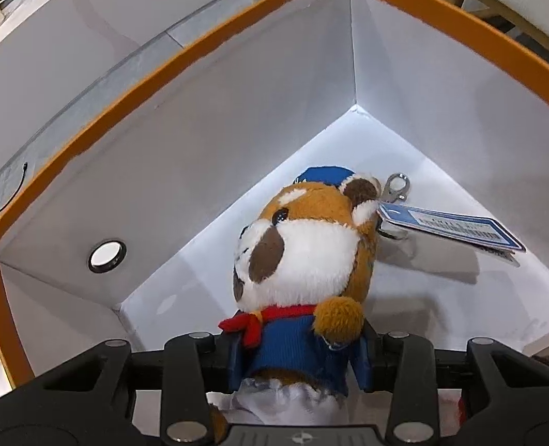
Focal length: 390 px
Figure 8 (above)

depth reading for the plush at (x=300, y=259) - 12 centimeters
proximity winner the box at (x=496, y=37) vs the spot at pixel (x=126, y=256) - the box at (x=496, y=37)
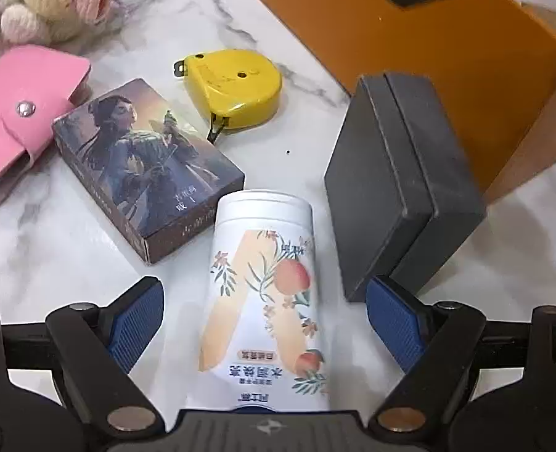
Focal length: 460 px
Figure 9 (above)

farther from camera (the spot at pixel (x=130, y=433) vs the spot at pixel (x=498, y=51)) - the spot at pixel (x=498, y=51)
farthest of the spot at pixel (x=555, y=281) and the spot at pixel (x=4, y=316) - the spot at pixel (x=555, y=281)
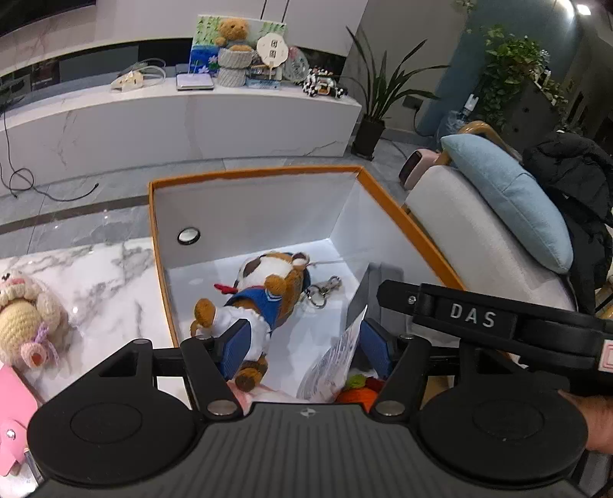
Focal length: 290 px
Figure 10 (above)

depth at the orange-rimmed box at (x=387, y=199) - 27 centimeters
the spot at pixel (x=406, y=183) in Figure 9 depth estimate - 15 centimeters
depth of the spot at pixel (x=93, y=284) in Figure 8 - 20 centimeters
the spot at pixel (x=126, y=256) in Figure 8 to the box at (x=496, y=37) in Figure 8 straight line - 21 centimeters
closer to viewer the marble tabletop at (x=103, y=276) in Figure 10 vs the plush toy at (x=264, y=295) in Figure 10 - the plush toy
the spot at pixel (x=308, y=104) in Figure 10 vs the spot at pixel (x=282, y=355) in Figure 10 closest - the spot at pixel (x=282, y=355) in Figure 10
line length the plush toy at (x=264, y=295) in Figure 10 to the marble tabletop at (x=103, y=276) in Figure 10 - 19 centimeters
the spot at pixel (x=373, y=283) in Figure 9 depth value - 14 centimeters
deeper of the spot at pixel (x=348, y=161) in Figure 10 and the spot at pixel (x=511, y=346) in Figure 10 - the spot at pixel (x=348, y=161) in Figure 10
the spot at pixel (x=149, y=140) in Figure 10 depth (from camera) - 92 centimeters
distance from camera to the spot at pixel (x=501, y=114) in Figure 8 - 14 centimeters
